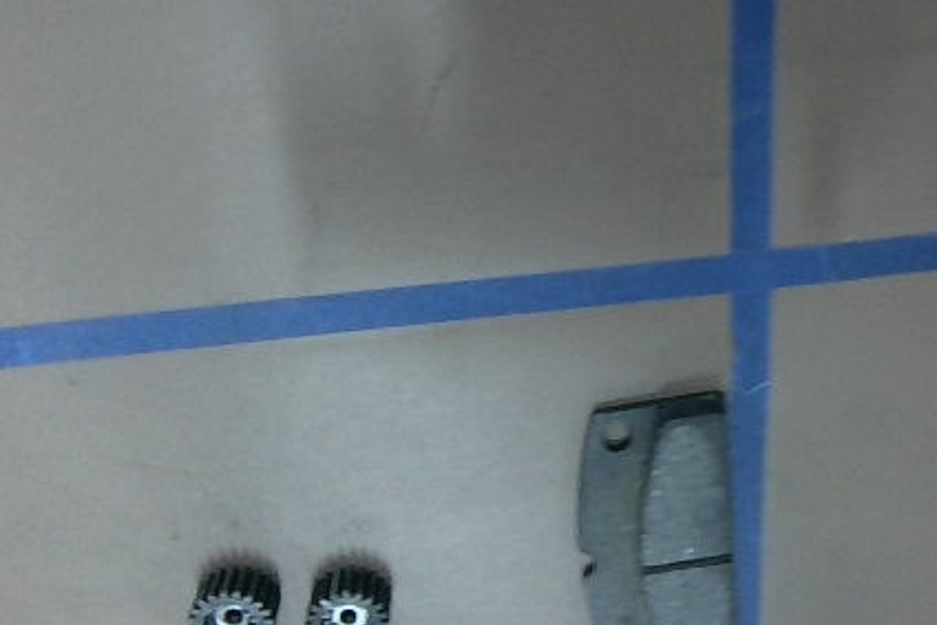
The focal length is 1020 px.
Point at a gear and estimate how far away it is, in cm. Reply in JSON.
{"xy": [239, 597], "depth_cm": 25.8}
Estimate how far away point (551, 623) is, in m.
0.285
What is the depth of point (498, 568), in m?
0.276
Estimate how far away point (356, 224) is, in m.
0.234
